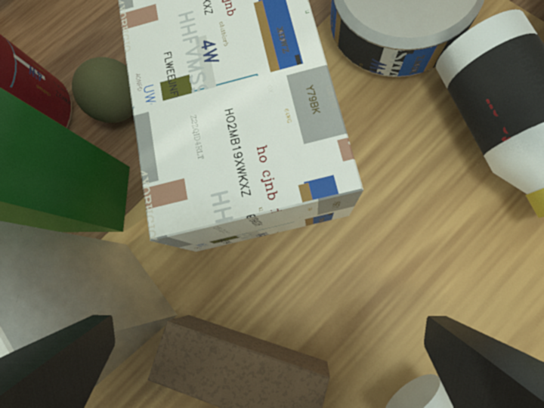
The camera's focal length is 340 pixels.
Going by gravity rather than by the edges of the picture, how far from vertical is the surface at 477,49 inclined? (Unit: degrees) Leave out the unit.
51
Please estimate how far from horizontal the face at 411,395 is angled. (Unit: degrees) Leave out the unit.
90
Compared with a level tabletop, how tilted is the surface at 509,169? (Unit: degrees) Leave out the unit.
81
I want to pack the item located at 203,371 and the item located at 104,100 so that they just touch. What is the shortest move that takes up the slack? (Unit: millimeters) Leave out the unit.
128
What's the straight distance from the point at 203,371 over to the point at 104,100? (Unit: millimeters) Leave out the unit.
161
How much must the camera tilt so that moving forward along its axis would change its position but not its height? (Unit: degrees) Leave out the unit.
76
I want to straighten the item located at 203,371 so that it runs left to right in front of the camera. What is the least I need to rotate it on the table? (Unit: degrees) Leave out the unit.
16
